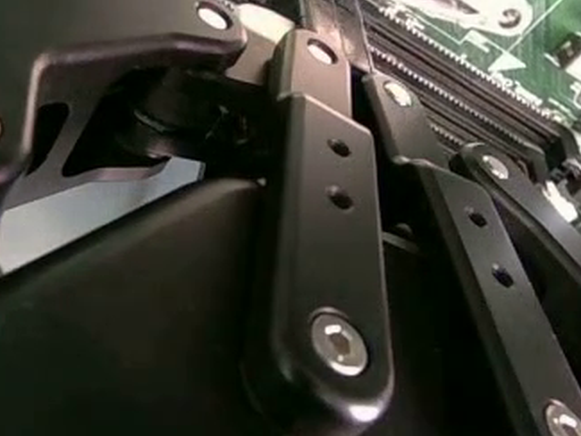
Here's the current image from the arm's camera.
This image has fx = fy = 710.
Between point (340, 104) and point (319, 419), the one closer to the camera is point (319, 419).
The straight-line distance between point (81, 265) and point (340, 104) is 5.6cm.
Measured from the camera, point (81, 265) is 7.1cm away.
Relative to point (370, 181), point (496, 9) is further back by 6.9cm.
